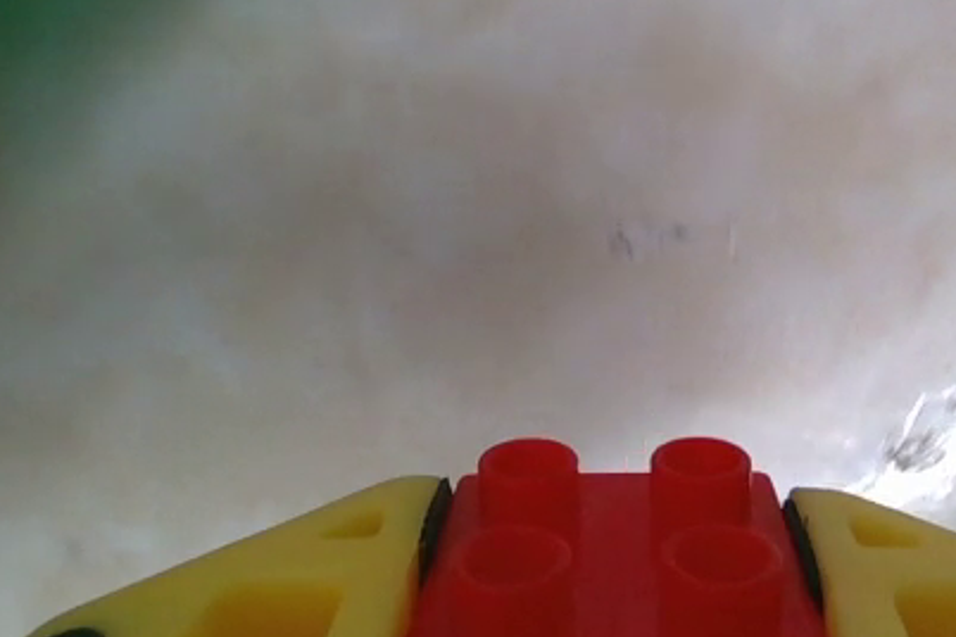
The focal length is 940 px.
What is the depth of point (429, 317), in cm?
14.8
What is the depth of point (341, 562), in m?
0.074
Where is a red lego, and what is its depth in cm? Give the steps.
Location: (605, 614)
Endpoints: (419, 597), (809, 597)
Size in the image = 809 - 419 = 390 px
True size ≈ 2.9 cm
Distance = focal length · true size / size in the image = 940 · 2.9 / 390 = 7.0 cm
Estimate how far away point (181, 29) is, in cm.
14.7
